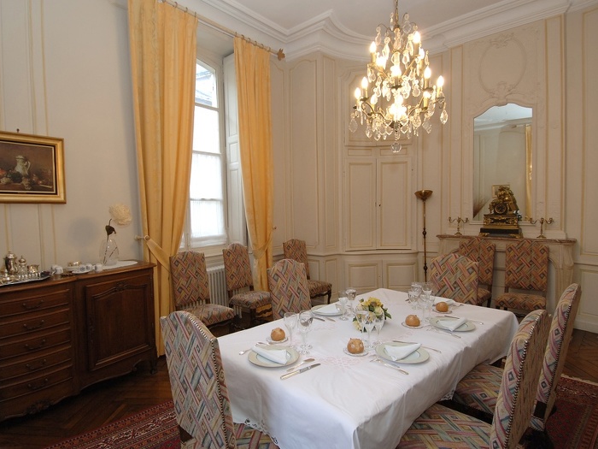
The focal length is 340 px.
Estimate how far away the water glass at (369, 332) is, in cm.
187.2
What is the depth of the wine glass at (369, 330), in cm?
187.2
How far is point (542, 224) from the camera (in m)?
4.021
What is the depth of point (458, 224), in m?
4.672
